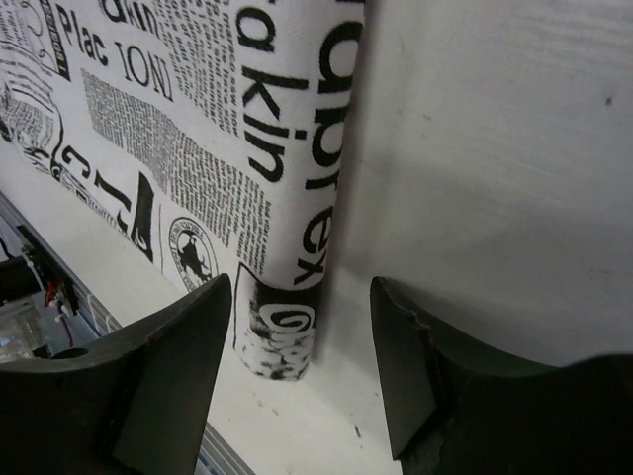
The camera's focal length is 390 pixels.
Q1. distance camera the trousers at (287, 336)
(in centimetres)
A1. Looks like 16.9 cm.

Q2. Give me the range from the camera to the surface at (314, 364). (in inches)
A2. The surface at (314, 364) sits about 7.7 in away.

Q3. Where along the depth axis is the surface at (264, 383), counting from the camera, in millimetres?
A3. 241 mm from the camera.

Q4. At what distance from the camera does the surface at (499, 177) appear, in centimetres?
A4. I'd say 10.2 cm.

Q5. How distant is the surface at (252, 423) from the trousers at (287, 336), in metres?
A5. My estimate is 0.145 m.

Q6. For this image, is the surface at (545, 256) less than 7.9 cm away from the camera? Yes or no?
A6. No.

